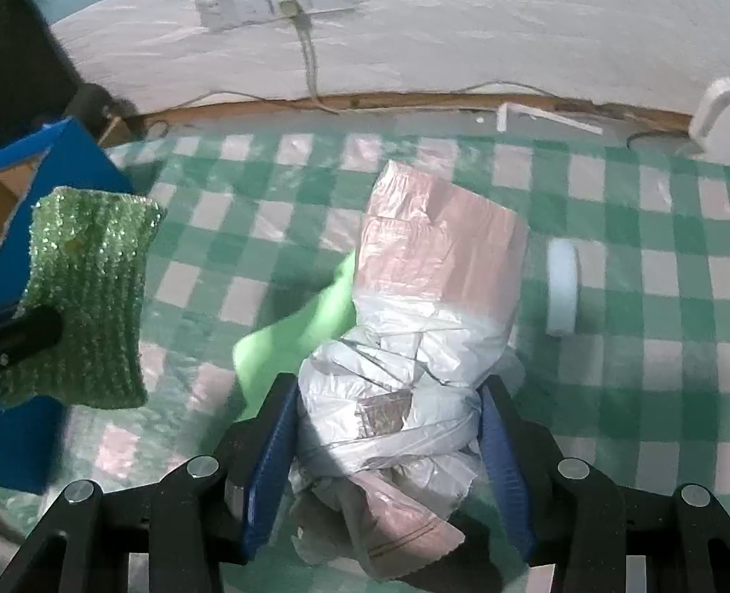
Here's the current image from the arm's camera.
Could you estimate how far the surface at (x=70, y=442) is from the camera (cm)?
26.3 cm

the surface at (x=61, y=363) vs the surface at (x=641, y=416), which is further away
the surface at (x=641, y=416)

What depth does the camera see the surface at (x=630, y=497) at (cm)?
6.6 cm

